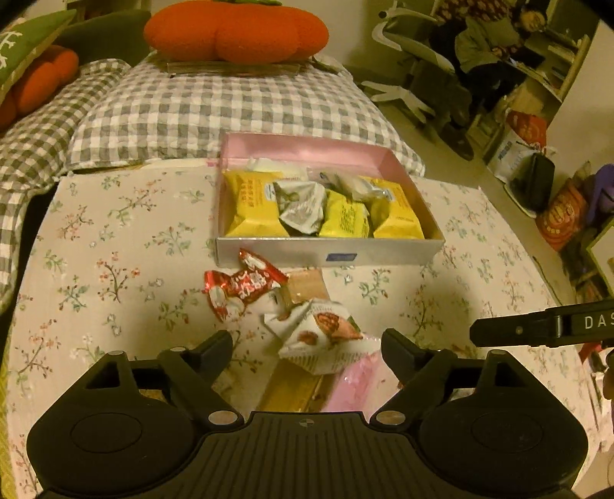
what is distance of the spot at pixel (430, 129) to the camera
Answer in inches. A rough figure will do.
59 inches
What's the z-distance of the spot at pixel (114, 112) from the camera, in inches? A rough figure will do.
12 inches
How far into the scene is the spot at pixel (158, 140), counting from the camera, in inches? A rough figure will do.
13 inches
What's the distance from my viewpoint to the spot at pixel (448, 159), in inches? A rough figure will do.
54 inches
